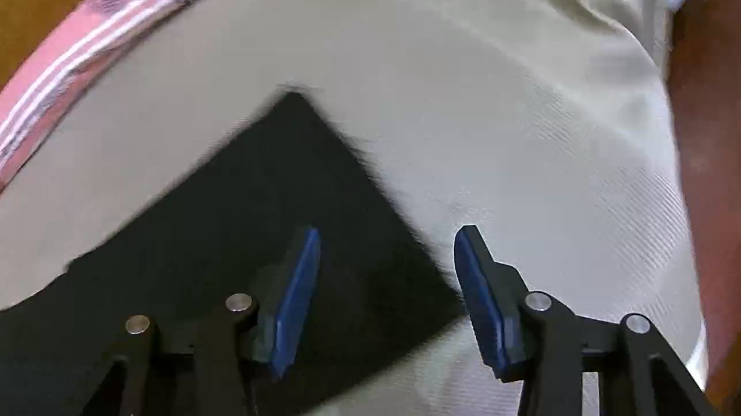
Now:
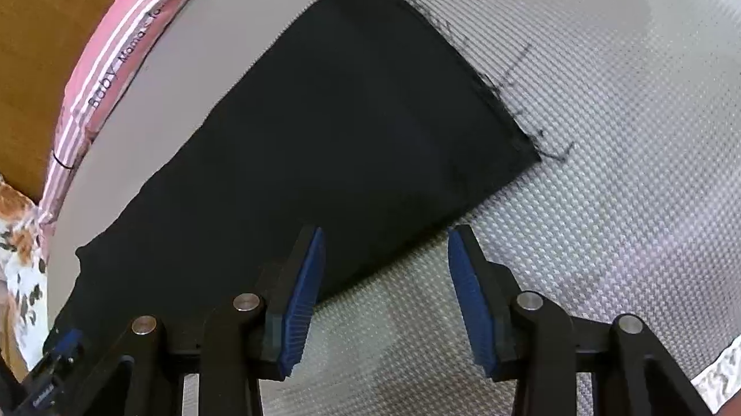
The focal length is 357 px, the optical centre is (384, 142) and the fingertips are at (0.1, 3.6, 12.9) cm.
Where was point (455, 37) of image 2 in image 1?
[386, 185]
